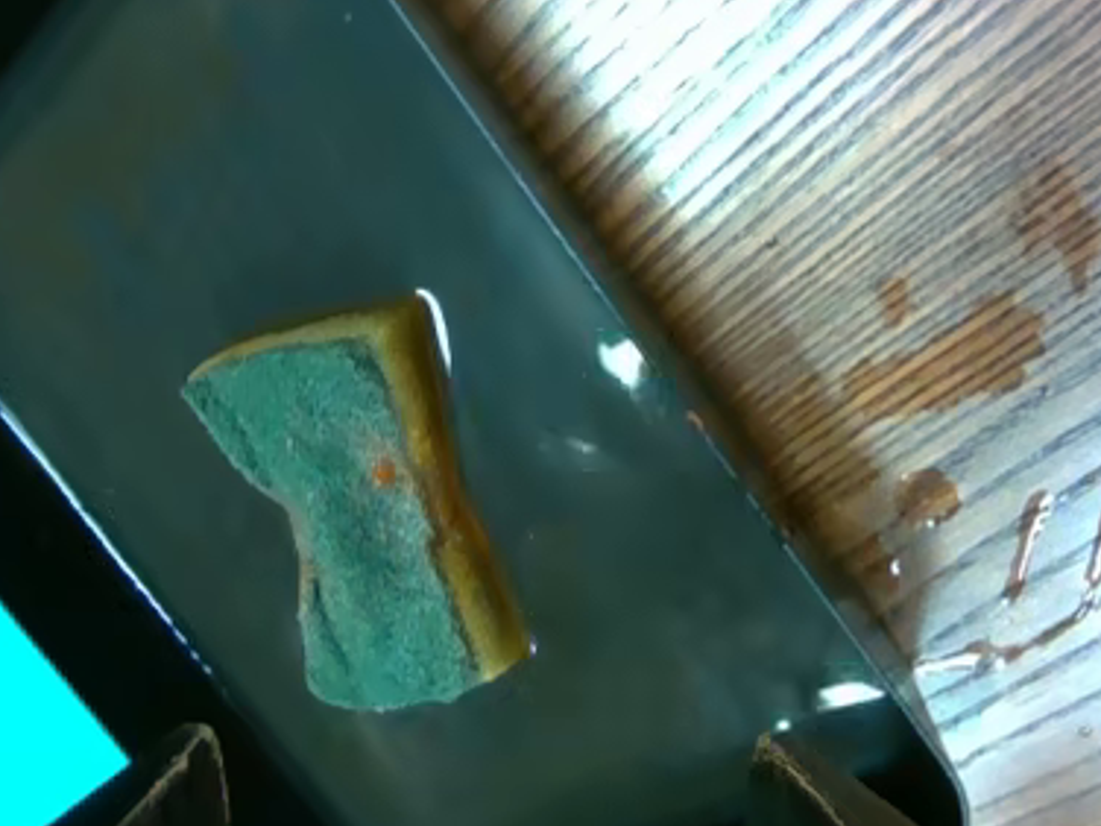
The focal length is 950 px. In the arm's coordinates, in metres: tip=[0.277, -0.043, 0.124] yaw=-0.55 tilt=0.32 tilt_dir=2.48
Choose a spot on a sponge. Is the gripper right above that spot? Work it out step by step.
Sponge: at (317, 402)
Spot straight below the gripper: (668, 379)
Error right in the picture ≈ -0.074 m
Error up in the picture ≈ -0.006 m
Picture right, in the arm's axes = (cos(yaw), sin(yaw)) = (cos(-0.55), sin(-0.55)) = (0.853, -0.523)
Picture up, in the arm's axes = (-sin(yaw), cos(yaw)) = (0.523, 0.853)
Move = error right × picture right + error up × picture up = -0.074 × (0.853, -0.523) + (-0.006) × (0.523, 0.853) = (-0.066, 0.034) m
New position = tip + move = (0.277, -0.043) + (-0.066, 0.034) = (0.211, -0.009) m
Length of the move = √((-0.066)² + 0.034²) = 0.074 m
Lined up (within 0.02 m)? 0.074 ≥ 0.02, so no
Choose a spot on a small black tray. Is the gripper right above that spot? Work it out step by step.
Small black tray: at (159, 147)
Spot straight below the gripper: (668, 379)
Error right in the picture ≈ -0.125 m
Error up in the picture ≈ 0.044 m
Picture right, in the arm's axes = (cos(yaw), sin(yaw)) = (cos(-0.55), sin(-0.55)) = (0.853, -0.523)
Picture up, in the arm's axes = (-sin(yaw), cos(yaw)) = (0.523, 0.853)
Move = error right × picture right + error up × picture up = -0.125 × (0.853, -0.523) + 0.044 × (0.523, 0.853) = (-0.084, 0.103) m
New position = tip + move = (0.277, -0.043) + (-0.084, 0.103) = (0.193, 0.060) m
Length of the move = √((-0.084)² + 0.103²) = 0.133 m
Lined up (within 0.02 m)? 0.133 ≥ 0.02, so no
